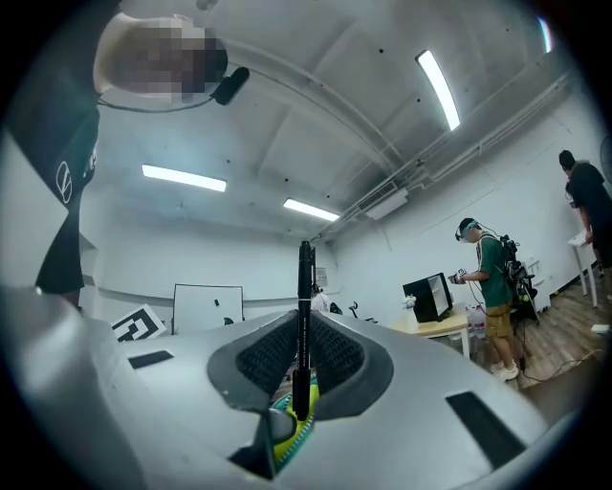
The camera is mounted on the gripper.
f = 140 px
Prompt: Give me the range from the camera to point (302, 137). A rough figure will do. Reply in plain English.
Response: It's 6 ft away.

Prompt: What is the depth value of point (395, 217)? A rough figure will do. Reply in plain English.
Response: Looks like 10 ft.

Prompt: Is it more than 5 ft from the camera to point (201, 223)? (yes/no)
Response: Yes

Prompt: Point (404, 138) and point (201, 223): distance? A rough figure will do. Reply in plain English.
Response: Looks like 15 ft.

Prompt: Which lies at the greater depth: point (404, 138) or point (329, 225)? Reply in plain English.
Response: point (329, 225)

